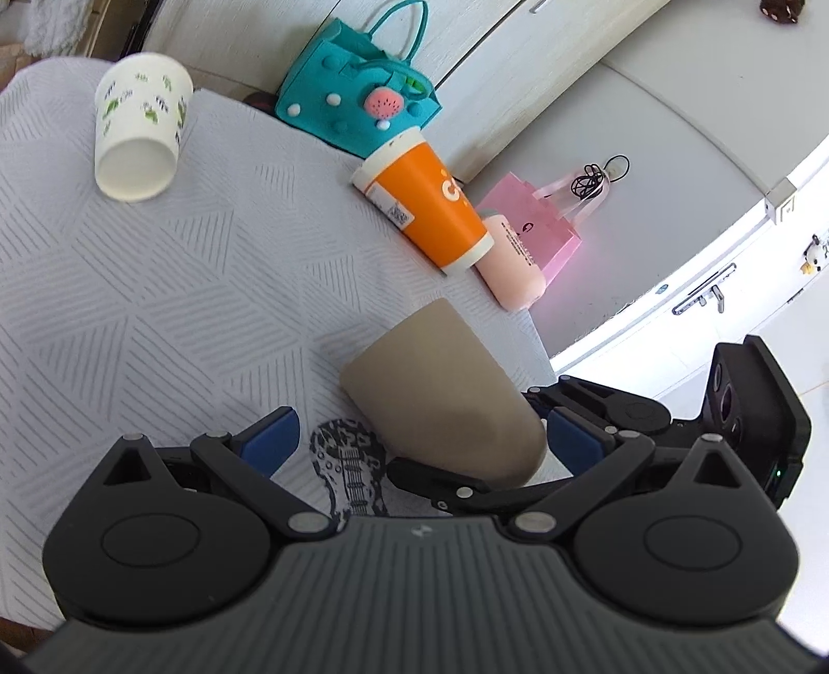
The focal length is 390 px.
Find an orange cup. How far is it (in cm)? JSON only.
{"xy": [404, 179], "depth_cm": 31.8}
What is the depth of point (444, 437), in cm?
17.3
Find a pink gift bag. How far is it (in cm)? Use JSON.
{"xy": [545, 216], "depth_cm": 90.3}
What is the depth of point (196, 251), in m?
0.194
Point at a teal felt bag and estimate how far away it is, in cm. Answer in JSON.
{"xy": [343, 92], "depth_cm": 61.8}
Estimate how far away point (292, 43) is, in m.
0.638
